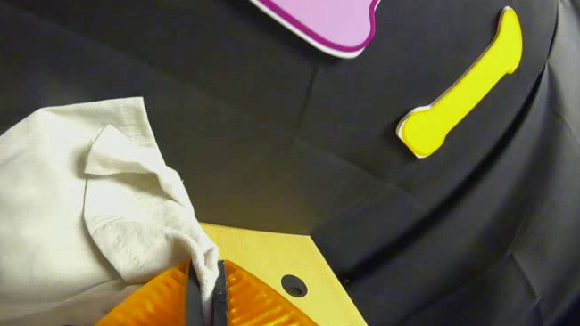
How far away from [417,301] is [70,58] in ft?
2.648

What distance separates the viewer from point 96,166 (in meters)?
0.147

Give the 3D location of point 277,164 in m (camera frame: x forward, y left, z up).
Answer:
(0.311, 0.014, -0.002)

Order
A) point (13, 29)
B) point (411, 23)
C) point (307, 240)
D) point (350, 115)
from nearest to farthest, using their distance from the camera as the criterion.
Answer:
1. point (13, 29)
2. point (411, 23)
3. point (350, 115)
4. point (307, 240)

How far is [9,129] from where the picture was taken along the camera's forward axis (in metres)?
0.141

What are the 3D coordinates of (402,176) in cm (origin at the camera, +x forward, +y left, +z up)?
(46.0, -19.4, -2.9)

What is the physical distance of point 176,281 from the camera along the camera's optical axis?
0.352ft

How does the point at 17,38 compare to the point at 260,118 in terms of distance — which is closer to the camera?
the point at 17,38

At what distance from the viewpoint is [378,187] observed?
0.459 metres

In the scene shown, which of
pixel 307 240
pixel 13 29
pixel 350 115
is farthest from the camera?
pixel 307 240

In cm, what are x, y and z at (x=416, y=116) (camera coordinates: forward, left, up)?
(33.0, -16.1, 6.0)

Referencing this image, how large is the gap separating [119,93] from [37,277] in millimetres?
157

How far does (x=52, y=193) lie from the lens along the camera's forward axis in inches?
5.37

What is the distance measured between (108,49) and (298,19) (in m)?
0.132

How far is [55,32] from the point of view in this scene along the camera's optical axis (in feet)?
0.372

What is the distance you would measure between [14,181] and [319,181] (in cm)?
33.5

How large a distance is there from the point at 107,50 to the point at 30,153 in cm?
10.4

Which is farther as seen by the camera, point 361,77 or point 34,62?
point 361,77

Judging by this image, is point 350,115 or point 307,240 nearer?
point 350,115

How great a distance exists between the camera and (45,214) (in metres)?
0.129

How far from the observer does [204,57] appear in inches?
6.93

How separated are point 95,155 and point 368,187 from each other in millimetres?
388

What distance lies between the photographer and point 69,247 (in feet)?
0.417
